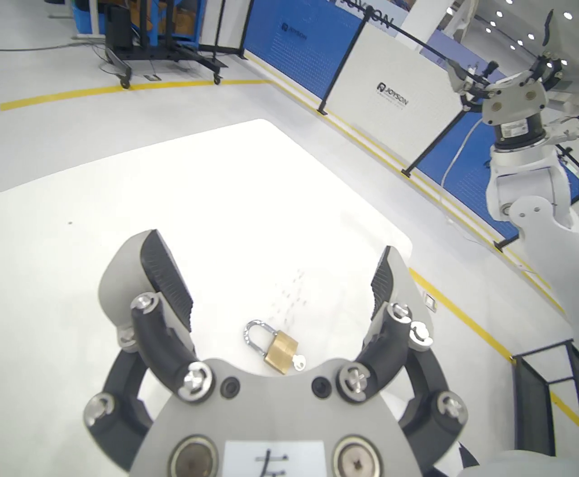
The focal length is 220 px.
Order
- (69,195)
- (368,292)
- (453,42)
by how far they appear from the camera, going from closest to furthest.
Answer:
(69,195) < (368,292) < (453,42)

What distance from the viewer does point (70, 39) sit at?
1686 mm

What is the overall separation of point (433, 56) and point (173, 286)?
118.26 inches

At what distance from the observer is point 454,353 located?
1.36m

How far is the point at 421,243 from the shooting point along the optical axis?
6.411 feet

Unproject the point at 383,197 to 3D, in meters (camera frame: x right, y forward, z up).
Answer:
(1.032, 2.159, 0.423)

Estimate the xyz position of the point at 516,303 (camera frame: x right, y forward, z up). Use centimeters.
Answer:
(242.0, 204.1, -66.3)

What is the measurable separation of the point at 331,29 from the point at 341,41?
165 millimetres

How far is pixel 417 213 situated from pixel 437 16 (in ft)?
7.37

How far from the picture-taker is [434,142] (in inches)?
91.19

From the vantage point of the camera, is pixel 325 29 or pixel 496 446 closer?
pixel 496 446

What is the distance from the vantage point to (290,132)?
2.19 metres

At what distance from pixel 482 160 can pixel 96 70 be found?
3688 mm

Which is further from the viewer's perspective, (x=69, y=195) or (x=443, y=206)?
(x=443, y=206)

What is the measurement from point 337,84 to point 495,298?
2.83 meters

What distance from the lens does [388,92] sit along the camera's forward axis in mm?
2264

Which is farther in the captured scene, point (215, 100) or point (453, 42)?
point (453, 42)

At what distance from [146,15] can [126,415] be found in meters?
2.79

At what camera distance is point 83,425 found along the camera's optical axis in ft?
0.59

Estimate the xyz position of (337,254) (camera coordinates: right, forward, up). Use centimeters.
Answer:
(11.7, 45.0, -3.1)

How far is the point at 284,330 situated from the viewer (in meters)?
0.31

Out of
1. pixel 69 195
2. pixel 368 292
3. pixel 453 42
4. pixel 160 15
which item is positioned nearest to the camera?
pixel 69 195

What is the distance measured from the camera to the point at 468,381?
126.5cm
